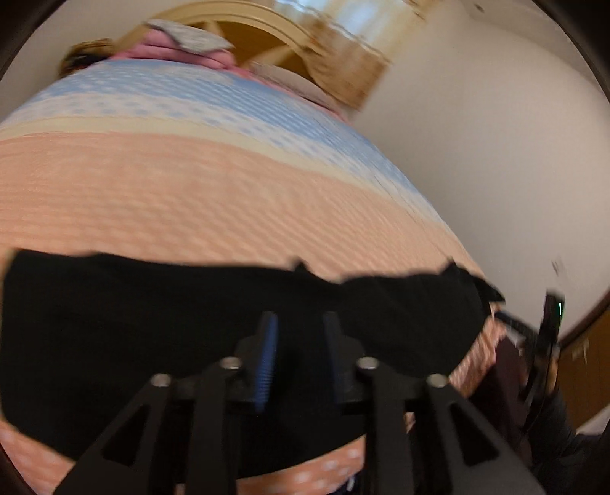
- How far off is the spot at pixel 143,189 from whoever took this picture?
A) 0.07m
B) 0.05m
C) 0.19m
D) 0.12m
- C
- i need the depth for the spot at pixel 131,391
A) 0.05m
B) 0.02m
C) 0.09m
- C
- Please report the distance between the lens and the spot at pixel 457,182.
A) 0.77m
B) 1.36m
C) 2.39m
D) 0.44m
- B
